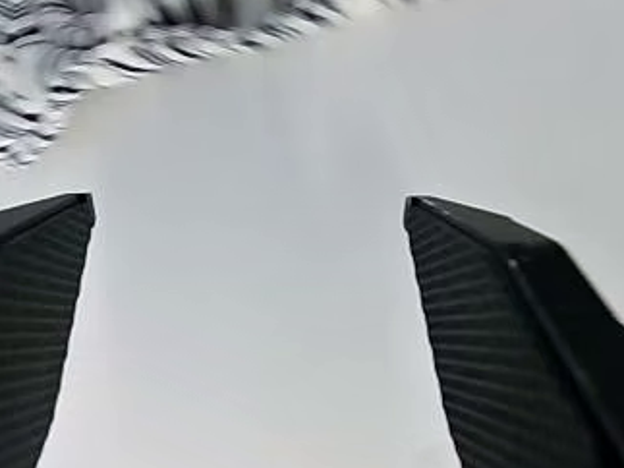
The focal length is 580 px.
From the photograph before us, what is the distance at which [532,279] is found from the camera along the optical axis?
0.067 metres

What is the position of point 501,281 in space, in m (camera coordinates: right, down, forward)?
(0.021, 0.005, 0.069)

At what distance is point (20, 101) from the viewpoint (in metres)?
0.210

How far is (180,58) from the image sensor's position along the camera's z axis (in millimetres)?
183

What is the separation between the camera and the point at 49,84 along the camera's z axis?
0.203 metres

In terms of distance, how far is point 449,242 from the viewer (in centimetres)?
8.3

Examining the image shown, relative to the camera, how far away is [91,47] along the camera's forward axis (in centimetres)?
19.6

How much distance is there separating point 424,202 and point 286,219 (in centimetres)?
8.1

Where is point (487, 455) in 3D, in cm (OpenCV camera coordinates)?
(2.2, 2.7, 7.8)

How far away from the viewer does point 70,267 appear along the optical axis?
0.091 m

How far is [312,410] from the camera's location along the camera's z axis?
17.1 cm

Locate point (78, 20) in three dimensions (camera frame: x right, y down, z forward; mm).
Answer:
(-84, -77, 199)

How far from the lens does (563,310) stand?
64 mm
